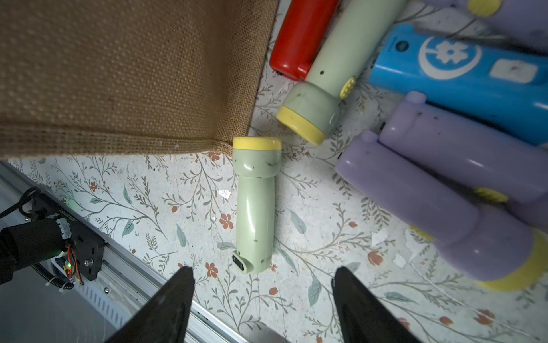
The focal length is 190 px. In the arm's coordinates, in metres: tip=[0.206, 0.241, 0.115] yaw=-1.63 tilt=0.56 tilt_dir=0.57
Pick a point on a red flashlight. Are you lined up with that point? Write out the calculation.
Red flashlight: pixel (309, 16)
Spot straight below the gripper: (302, 220)
Gap right in the image ≈ 0.009 m
Gap up in the image ≈ 0.162 m
Image right, in the arm's axes = (cos(yaw), sin(yaw)) = (cos(-1.63), sin(-1.63)) = (-0.059, -0.998)
Image up, in the arm's axes = (-sin(yaw), cos(yaw)) = (0.998, -0.059)
Move = gap right · image right + gap up · image up = 0.009 · (-0.059, -0.998) + 0.162 · (0.998, -0.059) = (0.161, -0.019) m
Target = tip + move = (0.206, 0.241) + (0.161, -0.019) = (0.367, 0.222) m
Length of the move = √(0.161² + (-0.019)²) = 0.162 m
Lined up (within 0.02 m)? 0.162 ≥ 0.02, so no
